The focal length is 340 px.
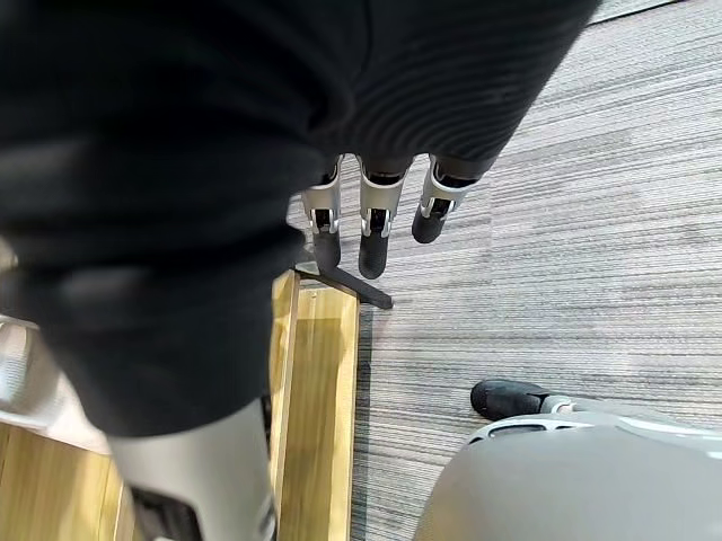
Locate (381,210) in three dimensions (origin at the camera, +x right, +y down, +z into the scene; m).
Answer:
(0.012, -0.031, 0.140)

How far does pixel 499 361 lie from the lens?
20.69 inches

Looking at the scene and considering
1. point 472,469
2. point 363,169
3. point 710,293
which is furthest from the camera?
point 710,293

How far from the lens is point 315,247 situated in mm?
161

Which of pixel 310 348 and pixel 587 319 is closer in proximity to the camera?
pixel 587 319

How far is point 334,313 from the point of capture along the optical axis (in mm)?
572

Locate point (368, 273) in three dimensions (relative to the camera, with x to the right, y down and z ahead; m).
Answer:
(0.009, -0.006, 0.183)

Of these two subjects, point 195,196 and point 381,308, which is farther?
point 381,308

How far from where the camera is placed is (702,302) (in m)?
0.428

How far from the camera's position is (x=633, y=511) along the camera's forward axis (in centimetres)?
9.9

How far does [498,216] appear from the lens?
57.0cm

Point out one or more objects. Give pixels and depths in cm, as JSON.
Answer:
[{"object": "grey carpet", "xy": [543, 259], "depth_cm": 52.5}]

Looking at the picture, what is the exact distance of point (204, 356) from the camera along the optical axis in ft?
0.163

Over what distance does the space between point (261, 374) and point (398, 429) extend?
57.7 cm

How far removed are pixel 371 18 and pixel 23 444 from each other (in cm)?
47.6

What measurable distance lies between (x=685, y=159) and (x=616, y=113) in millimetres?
119

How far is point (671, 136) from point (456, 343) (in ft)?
1.409

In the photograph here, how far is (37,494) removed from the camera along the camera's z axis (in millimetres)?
301
